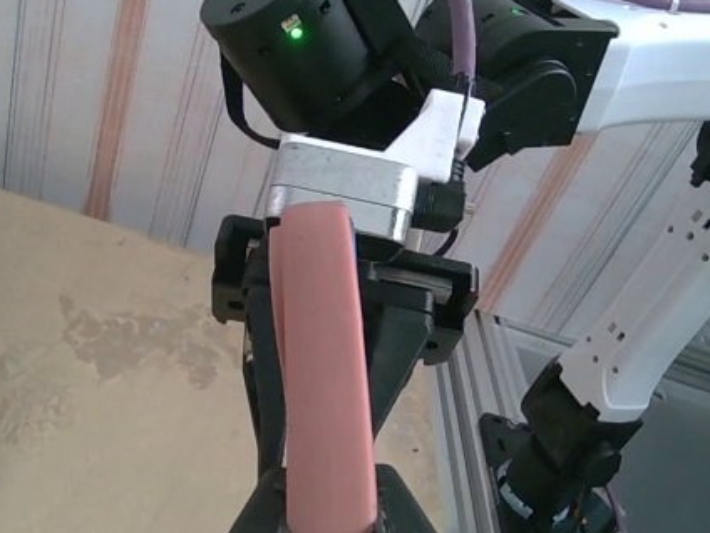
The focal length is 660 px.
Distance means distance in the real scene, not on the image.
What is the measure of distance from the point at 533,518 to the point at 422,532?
58.0cm

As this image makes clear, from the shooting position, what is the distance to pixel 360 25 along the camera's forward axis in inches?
10.52

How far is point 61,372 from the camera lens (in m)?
0.551

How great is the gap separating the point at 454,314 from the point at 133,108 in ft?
2.010

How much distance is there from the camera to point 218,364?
63.4cm

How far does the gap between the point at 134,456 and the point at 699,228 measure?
1.490 feet

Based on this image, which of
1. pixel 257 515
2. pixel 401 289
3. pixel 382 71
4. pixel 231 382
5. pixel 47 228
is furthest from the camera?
pixel 47 228

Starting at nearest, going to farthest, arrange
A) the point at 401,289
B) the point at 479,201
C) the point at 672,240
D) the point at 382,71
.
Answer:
the point at 401,289 < the point at 382,71 < the point at 672,240 < the point at 479,201

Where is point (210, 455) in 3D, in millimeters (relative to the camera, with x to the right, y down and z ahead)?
(-122, 158, 540)

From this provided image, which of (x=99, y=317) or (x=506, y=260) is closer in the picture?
(x=99, y=317)

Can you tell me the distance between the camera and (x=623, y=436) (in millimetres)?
547

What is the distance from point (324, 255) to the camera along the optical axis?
9.4cm

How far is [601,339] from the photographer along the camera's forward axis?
53.3 centimetres

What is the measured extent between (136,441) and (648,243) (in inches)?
26.28

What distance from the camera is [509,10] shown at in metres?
0.297

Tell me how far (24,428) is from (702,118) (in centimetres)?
50.9

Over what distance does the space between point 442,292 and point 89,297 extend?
19.42 inches

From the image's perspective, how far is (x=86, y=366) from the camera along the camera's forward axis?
22.39 inches

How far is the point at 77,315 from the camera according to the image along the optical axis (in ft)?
2.015

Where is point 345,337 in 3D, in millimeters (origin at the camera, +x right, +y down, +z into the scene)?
(-1, 10, 90)

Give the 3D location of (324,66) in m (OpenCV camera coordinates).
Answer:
(-0.013, -0.081, 0.264)

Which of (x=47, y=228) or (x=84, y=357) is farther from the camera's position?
(x=47, y=228)

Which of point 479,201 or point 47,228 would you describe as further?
point 479,201
